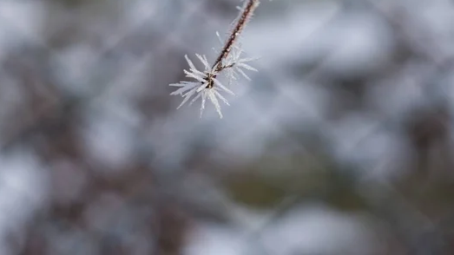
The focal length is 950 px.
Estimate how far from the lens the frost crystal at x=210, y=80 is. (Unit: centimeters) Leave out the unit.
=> 20.7
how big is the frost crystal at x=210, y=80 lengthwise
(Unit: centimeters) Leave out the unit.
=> 2.0
